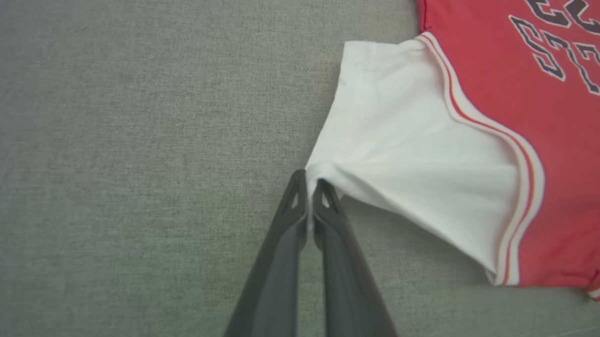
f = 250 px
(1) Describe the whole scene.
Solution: A red and white garment with dark, pale-edged lettering lies on a plain grey surface, partly out of view on the right. Two dark gripper fingers reach in from the bottom and pinch the edge of its white sleeve.
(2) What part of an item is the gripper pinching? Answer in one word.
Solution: Sleeve
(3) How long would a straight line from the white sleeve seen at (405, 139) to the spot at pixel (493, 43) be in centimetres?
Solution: Approx. 11.1 cm.
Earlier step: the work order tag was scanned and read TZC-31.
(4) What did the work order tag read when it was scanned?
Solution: The work order tag read TZC-31.
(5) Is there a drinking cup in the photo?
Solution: No, there is no drinking cup in the photo.
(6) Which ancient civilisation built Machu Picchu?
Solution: Machu Picchu was built by the Inca.
